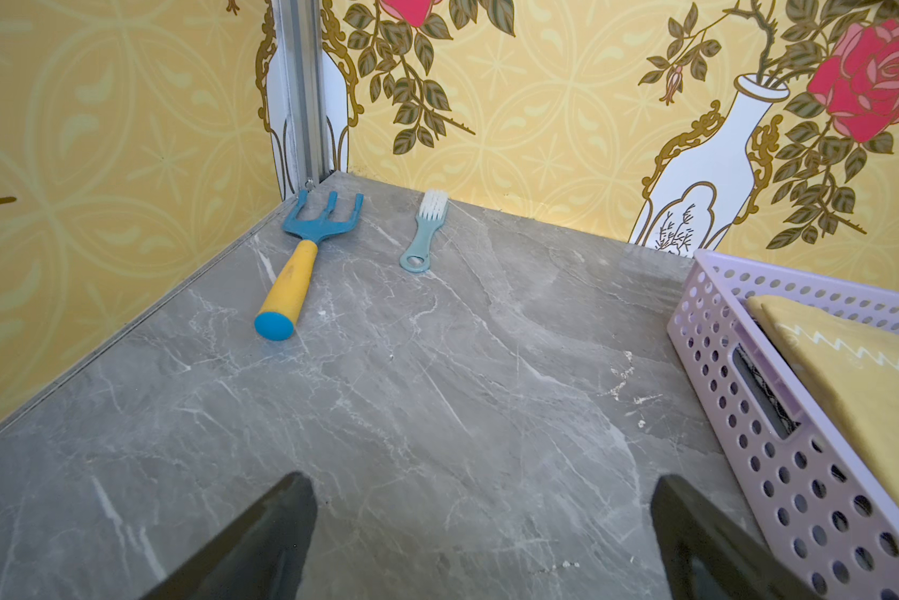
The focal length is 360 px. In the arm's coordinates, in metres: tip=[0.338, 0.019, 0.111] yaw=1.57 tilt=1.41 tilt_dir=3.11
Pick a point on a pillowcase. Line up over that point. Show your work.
Pillowcase: pixel (894, 402)
Where the gripper would land: below the image
Gap right in the image: about 0.292 m
Gap up in the image: about 0.104 m
Image right, in the arm's axes = (cos(yaw), sin(yaw)) = (cos(1.57), sin(1.57)) = (0.001, 1.000)
Image up, in the arm's axes = (-sin(yaw), cos(yaw)) = (-1.000, 0.001)
Move = gap right * image right + gap up * image up = 0.292 * (0.001, 1.000) + 0.104 * (-1.000, 0.001) = (-0.104, 0.292) m
Target = tip + move = (0.338, 0.019) + (-0.104, 0.292) = (0.234, 0.311) m
Distance to move = sqrt((-0.104)^2 + 0.292^2) = 0.310 m
Lined up to begin with (within 0.02 m)? 0.310 >= 0.02, so no
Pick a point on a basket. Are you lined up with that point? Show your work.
Basket: pixel (794, 480)
Where the gripper would land: below the image
Gap right in the image: about 0.192 m
Gap up in the image: about 0.056 m
Image right, in the arm's axes = (cos(yaw), sin(yaw)) = (cos(1.57), sin(1.57)) = (0.001, 1.000)
Image up, in the arm's axes = (-sin(yaw), cos(yaw)) = (-1.000, 0.001)
Move = gap right * image right + gap up * image up = 0.192 * (0.001, 1.000) + 0.056 * (-1.000, 0.001) = (-0.056, 0.192) m
Target = tip + move = (0.338, 0.019) + (-0.056, 0.192) = (0.282, 0.211) m
Distance to move = sqrt((-0.056)^2 + 0.192^2) = 0.200 m
Lined up (within 0.02 m)? 0.200 >= 0.02, so no
